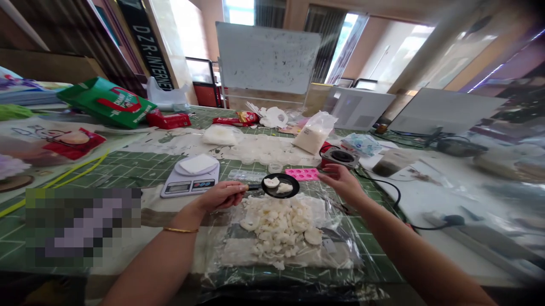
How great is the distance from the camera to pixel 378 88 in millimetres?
2375

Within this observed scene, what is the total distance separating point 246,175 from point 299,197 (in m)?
0.197

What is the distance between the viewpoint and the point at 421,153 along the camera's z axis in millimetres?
842

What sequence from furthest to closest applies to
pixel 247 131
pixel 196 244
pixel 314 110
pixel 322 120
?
1. pixel 314 110
2. pixel 247 131
3. pixel 322 120
4. pixel 196 244

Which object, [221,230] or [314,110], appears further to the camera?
[314,110]

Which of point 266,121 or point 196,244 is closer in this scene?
point 196,244

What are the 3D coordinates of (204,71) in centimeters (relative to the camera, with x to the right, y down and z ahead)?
(-127.3, -196.9, 239.1)

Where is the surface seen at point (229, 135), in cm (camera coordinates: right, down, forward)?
(-22.4, -12.4, 66.2)

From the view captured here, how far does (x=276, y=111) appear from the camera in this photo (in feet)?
3.265

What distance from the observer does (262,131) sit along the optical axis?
2.740 ft

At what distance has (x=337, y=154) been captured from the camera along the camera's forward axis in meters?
0.533

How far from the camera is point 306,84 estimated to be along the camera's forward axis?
1.879 meters

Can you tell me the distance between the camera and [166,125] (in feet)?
2.362

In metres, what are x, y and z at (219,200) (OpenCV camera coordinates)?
(-0.120, 0.132, 0.288)

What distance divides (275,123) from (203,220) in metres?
0.787

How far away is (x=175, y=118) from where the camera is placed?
722 millimetres

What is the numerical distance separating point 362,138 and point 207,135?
0.745 m

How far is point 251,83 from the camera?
6.224ft

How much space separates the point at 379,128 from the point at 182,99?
5.191ft

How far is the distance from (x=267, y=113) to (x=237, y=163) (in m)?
0.634

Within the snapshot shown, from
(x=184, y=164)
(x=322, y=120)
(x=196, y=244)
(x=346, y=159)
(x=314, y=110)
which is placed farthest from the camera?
(x=314, y=110)

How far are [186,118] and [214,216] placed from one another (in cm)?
73.7

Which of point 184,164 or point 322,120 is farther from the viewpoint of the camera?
point 322,120
